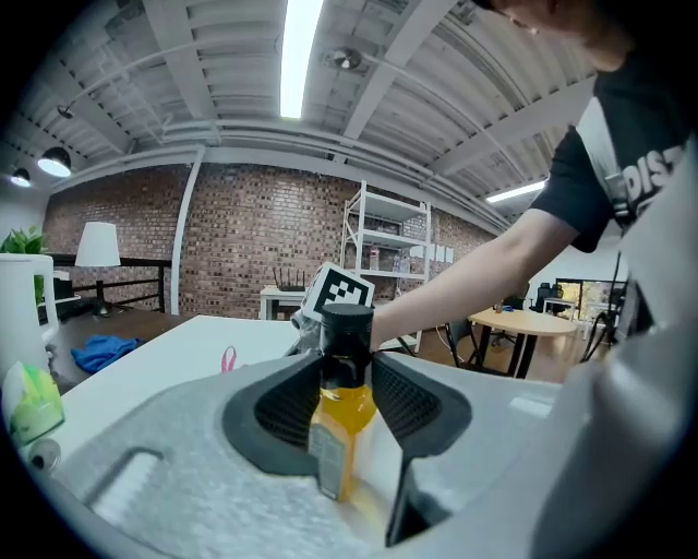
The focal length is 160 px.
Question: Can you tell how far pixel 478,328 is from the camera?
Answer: 2.74 m.

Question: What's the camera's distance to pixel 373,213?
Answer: 2.22 m.

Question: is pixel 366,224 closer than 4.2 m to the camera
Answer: Yes.

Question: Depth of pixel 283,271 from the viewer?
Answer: 1.99 m.

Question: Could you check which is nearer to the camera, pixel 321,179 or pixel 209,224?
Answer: Pixel 209,224.

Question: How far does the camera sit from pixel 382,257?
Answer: 2.44 m.

